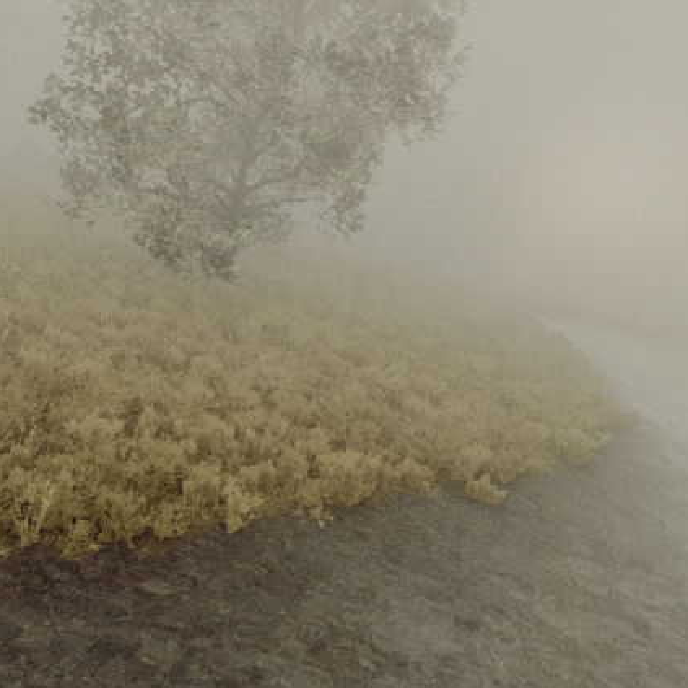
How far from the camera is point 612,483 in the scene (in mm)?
10751

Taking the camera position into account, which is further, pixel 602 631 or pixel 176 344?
pixel 176 344

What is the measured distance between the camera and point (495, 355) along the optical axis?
1807 cm

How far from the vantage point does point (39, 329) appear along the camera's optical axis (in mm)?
10061

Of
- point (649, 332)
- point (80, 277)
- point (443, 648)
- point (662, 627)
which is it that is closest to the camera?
point (443, 648)

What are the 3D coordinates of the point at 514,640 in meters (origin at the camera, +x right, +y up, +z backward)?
(1.78, -3.07, -5.79)

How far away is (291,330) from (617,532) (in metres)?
8.51

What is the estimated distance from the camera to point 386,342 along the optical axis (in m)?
16.0

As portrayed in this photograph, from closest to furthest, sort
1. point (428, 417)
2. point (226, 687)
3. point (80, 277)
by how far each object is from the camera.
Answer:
point (226, 687), point (428, 417), point (80, 277)

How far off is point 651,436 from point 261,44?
15.2 metres

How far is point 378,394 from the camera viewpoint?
11058 mm

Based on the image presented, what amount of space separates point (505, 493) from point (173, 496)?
5.00 meters

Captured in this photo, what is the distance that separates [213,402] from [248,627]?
4.04 metres

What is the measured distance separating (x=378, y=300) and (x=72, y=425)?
1759 centimetres

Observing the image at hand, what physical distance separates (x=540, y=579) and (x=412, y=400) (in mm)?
4078

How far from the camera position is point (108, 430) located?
20.7 feet

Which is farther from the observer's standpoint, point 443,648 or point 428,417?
point 428,417

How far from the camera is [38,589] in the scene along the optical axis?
184 inches

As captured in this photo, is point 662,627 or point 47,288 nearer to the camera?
point 662,627

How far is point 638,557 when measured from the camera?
8.22 metres

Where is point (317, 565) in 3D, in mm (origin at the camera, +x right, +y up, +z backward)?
(-295, -2425, -6008)
